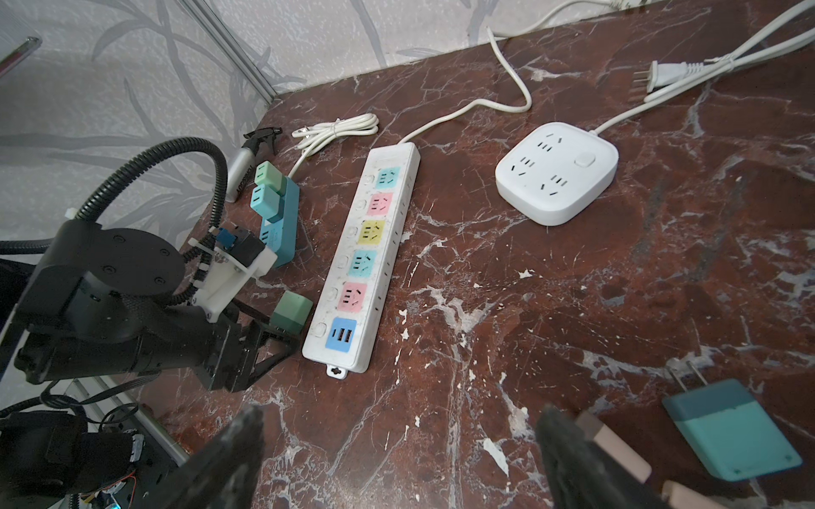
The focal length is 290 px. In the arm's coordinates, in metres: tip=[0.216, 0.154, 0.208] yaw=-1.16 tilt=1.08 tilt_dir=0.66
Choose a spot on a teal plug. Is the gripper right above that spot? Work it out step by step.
Teal plug: pixel (727, 432)
Spot straight below the gripper: (493, 435)
Error right in the image ≈ 0.147 m
Error up in the image ≈ -0.002 m
Image right, in the arm's axes = (cos(yaw), sin(yaw)) = (cos(-1.16), sin(-1.16)) = (0.399, -0.917)
Image up, in the arm's axes = (-sin(yaw), cos(yaw)) = (0.917, 0.399)
Move = error right × image right + error up × image up = 0.147 × (0.399, -0.917) + (-0.002) × (0.917, 0.399) = (0.057, -0.136) m
New position = tip + move = (0.216, 0.154) + (0.057, -0.136) = (0.273, 0.018) m
Length of the move = √(0.057² + (-0.136)²) = 0.147 m
Lined up (within 0.02 m)? 0.147 ≥ 0.02, so no
